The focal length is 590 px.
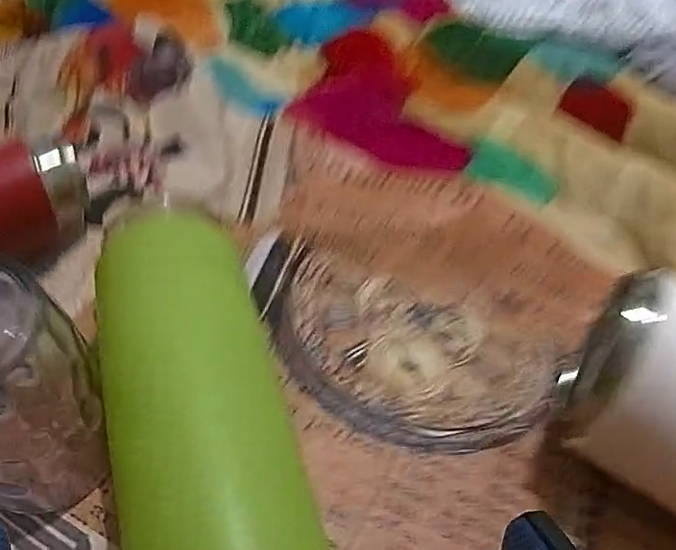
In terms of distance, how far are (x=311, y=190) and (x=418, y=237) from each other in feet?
0.303

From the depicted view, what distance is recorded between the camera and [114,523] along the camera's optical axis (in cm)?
20.1

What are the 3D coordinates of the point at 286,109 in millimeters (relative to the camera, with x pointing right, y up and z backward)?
(-42, 145, -505)

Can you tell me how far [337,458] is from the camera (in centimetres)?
23.1

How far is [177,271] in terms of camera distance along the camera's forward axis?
8.28 inches

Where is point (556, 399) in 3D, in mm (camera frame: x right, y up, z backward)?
(104, -55, -261)

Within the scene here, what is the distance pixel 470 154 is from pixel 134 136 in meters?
0.297

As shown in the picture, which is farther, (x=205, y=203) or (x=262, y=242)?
(x=205, y=203)

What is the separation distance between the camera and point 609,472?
0.784 feet

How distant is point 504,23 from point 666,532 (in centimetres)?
65.2

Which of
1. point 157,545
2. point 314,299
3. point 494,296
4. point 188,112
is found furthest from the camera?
point 188,112

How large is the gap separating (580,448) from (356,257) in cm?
23.1

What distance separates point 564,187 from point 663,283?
1.126ft

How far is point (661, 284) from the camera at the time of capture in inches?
8.22

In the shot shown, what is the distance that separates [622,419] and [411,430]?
0.294 feet

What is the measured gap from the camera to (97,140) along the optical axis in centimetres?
42.9

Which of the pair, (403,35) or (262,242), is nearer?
(262,242)

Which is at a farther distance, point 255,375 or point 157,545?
point 255,375

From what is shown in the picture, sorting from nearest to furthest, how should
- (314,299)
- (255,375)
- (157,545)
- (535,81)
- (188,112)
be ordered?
1. (157,545)
2. (255,375)
3. (314,299)
4. (188,112)
5. (535,81)

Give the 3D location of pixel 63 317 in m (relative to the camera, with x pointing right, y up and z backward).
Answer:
(-0.090, -0.013, -0.181)

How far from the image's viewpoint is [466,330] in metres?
0.280

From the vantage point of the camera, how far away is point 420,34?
0.659m

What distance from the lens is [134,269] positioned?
0.212 meters
